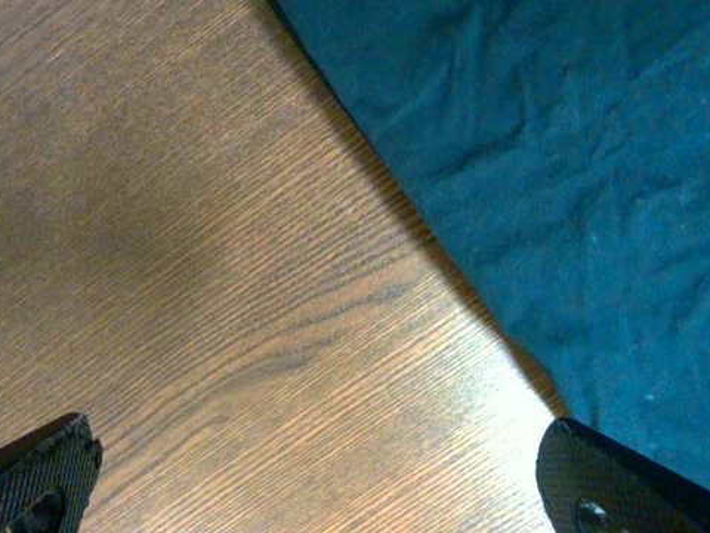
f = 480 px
The forward offset of the navy garment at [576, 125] from the gripper's fingertips along the gripper's pointing direction is 0.120m.
The arm's lateral step to align the jaws with the navy garment is 0.100m right.
